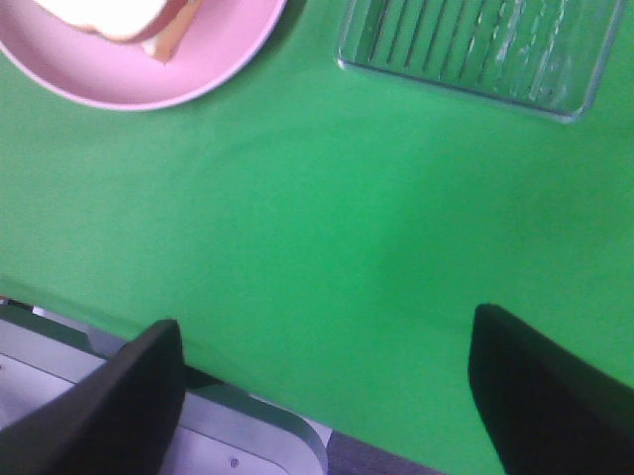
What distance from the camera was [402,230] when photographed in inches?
12.27

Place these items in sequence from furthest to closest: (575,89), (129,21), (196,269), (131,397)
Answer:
(196,269) → (575,89) → (129,21) → (131,397)

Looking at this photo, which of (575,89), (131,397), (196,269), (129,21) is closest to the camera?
(131,397)

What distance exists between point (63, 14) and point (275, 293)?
8.01 inches

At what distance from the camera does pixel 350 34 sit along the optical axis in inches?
11.92

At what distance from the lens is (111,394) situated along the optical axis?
84mm

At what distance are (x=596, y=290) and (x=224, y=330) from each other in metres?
0.235

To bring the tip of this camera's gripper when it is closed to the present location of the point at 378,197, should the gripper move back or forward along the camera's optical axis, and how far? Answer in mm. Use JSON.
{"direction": "forward", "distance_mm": 191}

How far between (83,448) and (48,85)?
0.282 metres

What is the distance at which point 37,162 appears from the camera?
33.9 cm

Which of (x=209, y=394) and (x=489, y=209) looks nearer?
(x=489, y=209)

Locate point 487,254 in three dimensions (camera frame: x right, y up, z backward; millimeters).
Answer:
(106, -21, -307)

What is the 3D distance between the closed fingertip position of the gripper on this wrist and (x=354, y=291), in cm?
20.2

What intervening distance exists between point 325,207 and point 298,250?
0.110 ft

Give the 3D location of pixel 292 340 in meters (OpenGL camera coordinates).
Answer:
(-0.016, -0.080, -0.329)

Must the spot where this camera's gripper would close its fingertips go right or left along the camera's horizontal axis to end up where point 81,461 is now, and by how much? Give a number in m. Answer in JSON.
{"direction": "left", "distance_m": 0.034}

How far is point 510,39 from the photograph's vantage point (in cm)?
29.1

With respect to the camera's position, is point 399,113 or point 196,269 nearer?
point 399,113

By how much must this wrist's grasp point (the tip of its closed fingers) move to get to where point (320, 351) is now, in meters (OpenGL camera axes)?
(0.002, -0.056, -0.207)

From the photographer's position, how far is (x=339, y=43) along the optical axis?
30.4cm

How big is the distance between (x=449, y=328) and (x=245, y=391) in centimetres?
14.8

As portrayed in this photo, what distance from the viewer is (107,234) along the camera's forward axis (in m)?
0.338

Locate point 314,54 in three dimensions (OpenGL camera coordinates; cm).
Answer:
(-0.1, 10.2, -30.7)

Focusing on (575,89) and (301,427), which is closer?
(575,89)

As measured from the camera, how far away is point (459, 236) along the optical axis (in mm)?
308

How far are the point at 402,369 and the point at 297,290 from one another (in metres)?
0.085

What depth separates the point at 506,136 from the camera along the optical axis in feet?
0.978
